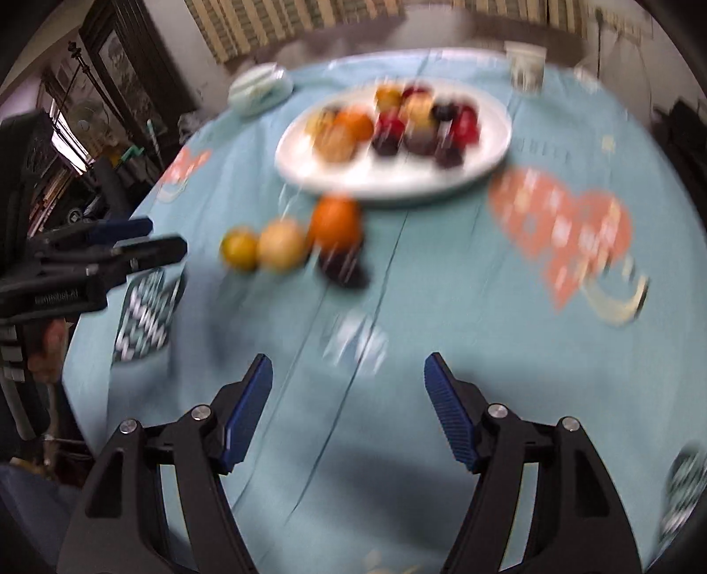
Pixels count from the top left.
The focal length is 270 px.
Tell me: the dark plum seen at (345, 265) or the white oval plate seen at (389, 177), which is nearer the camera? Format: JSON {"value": "dark plum"}
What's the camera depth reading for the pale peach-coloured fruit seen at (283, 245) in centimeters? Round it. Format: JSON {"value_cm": 20}
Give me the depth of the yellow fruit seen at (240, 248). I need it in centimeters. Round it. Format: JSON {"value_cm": 21}
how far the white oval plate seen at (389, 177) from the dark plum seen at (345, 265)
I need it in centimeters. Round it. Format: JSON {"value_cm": 11}
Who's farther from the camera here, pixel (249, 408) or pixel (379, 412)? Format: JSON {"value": "pixel (379, 412)"}
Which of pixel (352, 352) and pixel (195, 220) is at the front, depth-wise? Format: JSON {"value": "pixel (352, 352)"}
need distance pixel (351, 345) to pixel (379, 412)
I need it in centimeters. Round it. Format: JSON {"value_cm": 5}
